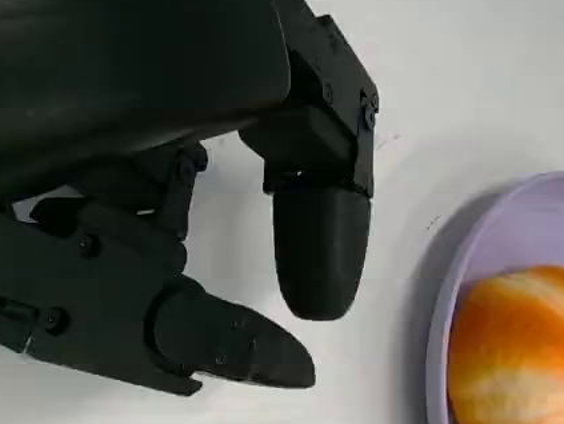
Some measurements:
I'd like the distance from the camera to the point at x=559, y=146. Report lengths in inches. Around 11 inches.
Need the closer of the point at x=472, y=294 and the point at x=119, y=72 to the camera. The point at x=119, y=72.
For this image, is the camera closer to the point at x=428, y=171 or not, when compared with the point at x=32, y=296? No.
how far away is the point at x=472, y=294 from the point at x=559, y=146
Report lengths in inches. Around 5 inches.
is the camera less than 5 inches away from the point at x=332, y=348 No.
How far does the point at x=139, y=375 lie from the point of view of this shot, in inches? Around 4 inches.
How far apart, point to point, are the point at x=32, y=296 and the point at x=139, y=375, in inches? Around 1 inch.
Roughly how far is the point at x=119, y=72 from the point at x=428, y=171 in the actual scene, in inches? Around 8 inches.
